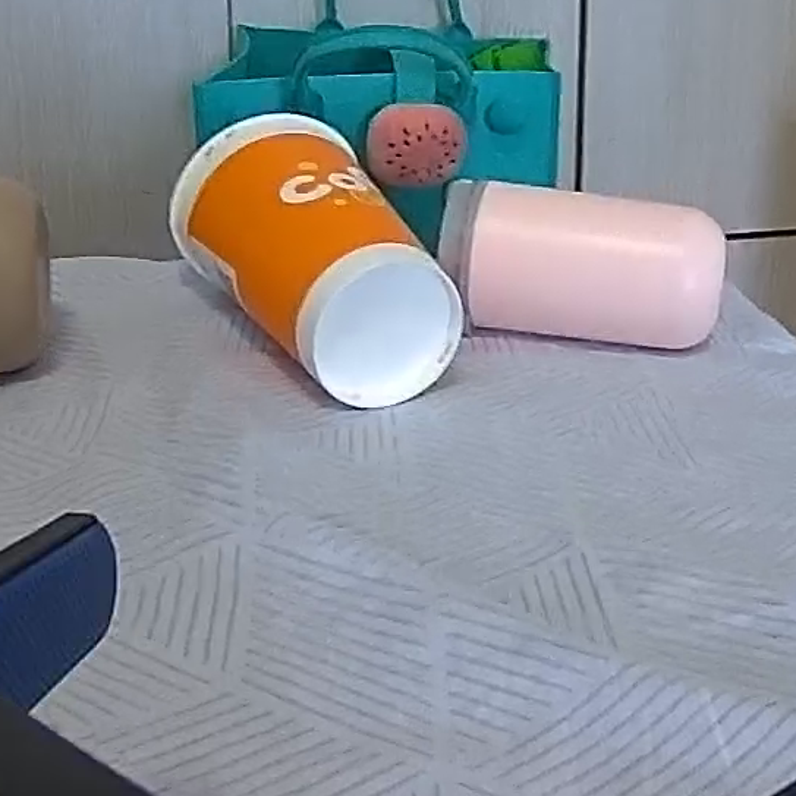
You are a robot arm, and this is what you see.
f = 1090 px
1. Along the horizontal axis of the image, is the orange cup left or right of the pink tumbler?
left
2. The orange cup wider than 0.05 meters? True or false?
true
